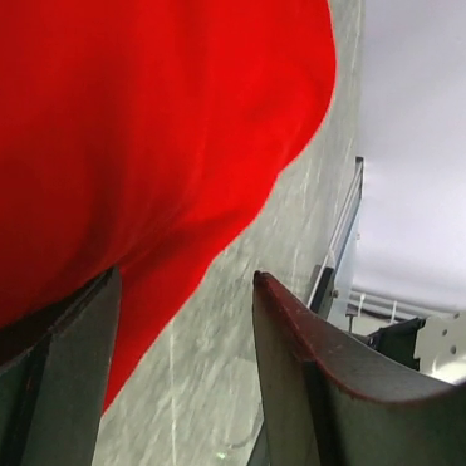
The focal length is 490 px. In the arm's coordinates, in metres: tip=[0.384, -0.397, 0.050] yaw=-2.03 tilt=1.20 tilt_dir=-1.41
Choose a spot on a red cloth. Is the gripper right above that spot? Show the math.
Red cloth: at (49, 99)
Going straight down, the gripper lands at: (130, 268)
Error right in the picture: about -0.036 m
Error up in the picture: about 0.055 m
Picture right, in the arm's axes = (cos(yaw), sin(yaw)) = (cos(-2.03), sin(-2.03)) = (-0.443, -0.896)
Picture up, in the arm's axes = (-sin(yaw), cos(yaw)) = (0.896, -0.443)
Move = error right * picture right + error up * picture up = -0.036 * (-0.443, -0.896) + 0.055 * (0.896, -0.443) = (0.065, 0.008) m
Goal = tip + move = (0.384, -0.397) + (0.065, 0.008) = (0.449, -0.389) m
Length of the move = sqrt(0.065^2 + 0.008^2) = 0.065 m
Lined up (within 0.02 m)? 0.065 >= 0.02, so no
